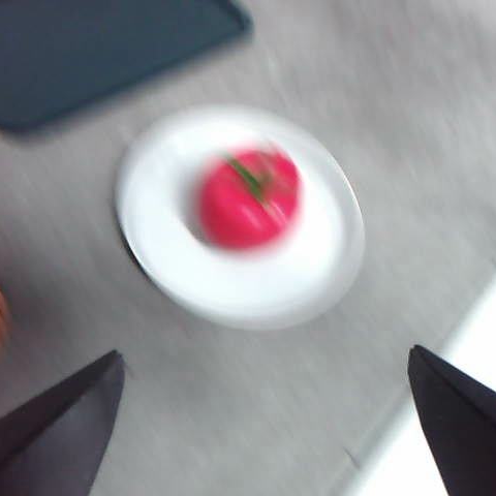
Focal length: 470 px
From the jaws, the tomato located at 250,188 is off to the left as seen in the photo.
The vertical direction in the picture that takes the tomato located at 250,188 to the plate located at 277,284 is down.
